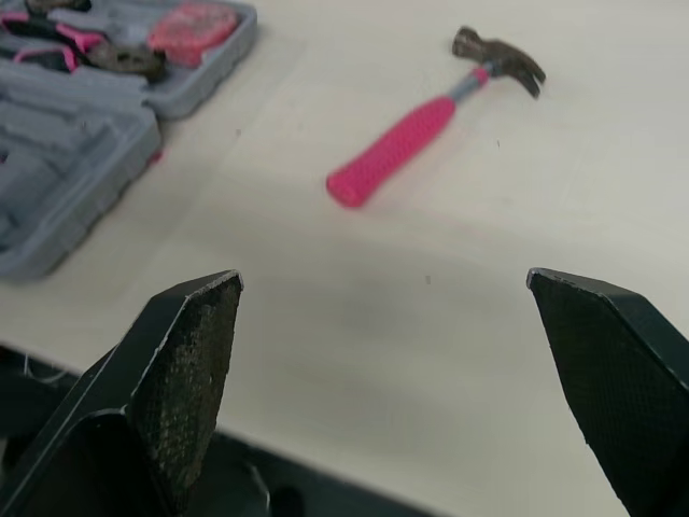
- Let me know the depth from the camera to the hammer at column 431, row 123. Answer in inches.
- around 9.7 in
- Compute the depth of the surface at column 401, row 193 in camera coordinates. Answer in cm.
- around 22.5 cm
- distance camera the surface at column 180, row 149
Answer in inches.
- around 9.7 in
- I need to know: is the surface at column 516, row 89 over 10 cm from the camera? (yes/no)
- yes
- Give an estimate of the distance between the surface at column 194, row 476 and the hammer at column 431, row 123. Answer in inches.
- around 8.8 in
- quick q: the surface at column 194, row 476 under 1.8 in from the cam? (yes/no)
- no
